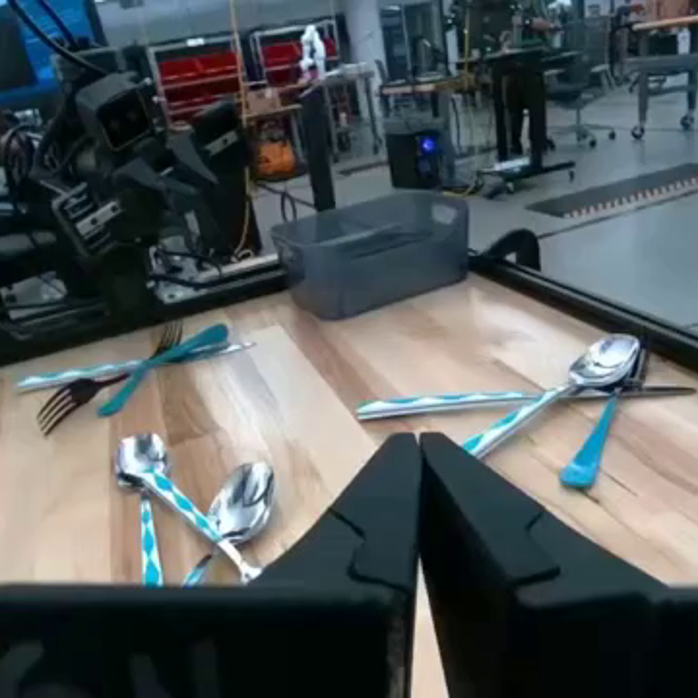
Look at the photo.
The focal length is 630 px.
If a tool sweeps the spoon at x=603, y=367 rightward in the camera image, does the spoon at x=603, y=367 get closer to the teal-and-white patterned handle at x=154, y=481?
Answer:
No.
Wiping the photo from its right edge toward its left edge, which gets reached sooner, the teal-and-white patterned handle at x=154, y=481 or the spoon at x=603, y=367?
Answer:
The spoon.
